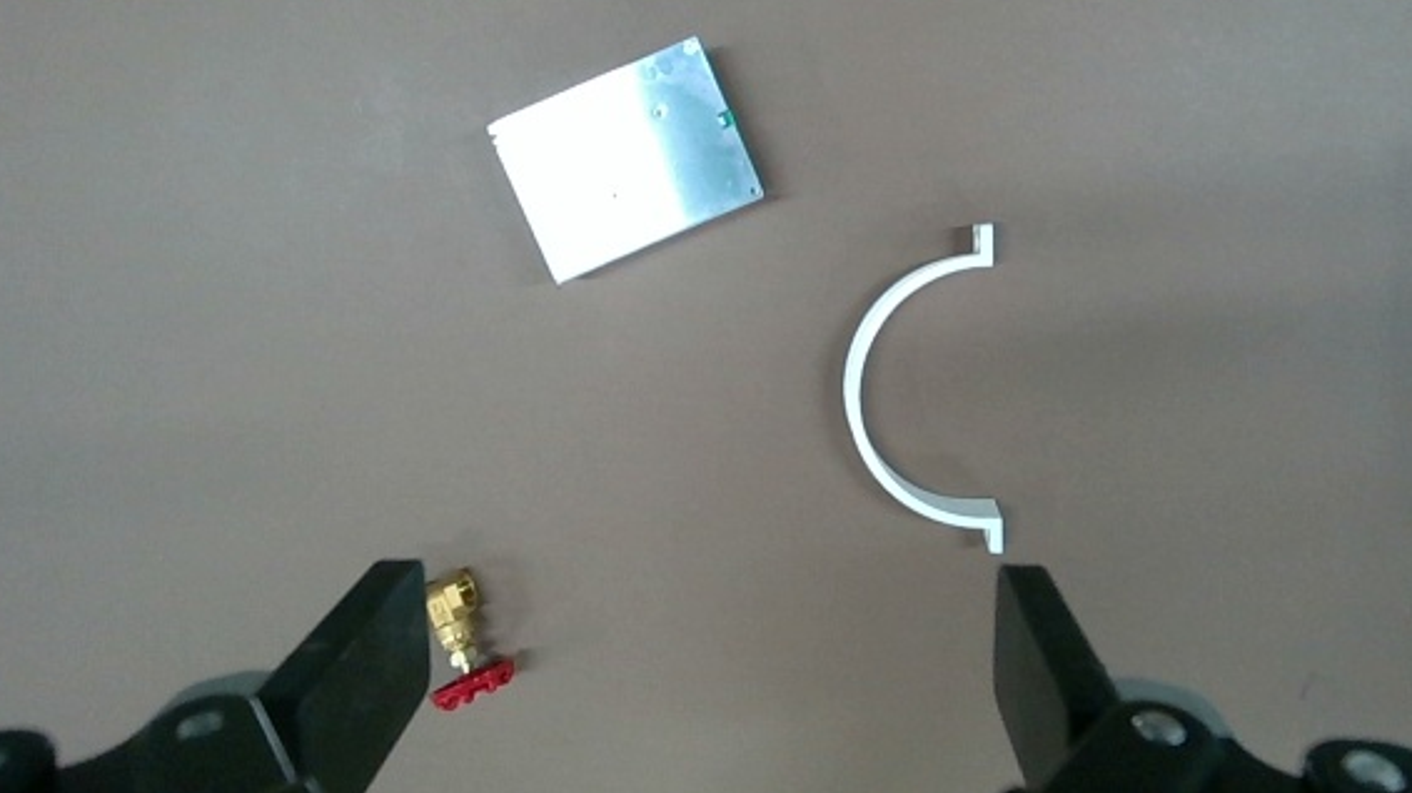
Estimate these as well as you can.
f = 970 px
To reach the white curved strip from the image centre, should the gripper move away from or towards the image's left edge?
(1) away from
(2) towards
1
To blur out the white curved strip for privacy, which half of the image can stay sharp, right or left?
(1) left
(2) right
1
